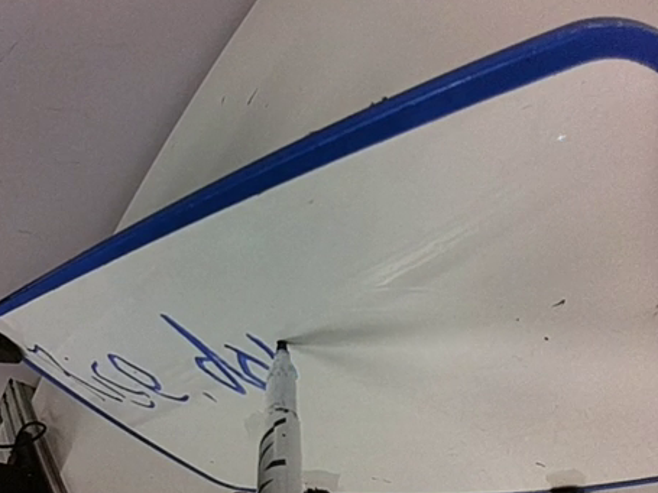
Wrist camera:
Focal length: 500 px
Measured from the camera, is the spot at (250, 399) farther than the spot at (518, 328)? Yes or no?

yes

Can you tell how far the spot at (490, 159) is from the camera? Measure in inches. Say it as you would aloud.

three inches

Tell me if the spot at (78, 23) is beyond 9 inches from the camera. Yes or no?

yes

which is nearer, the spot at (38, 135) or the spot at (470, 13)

the spot at (470, 13)

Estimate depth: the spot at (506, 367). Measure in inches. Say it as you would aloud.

five inches

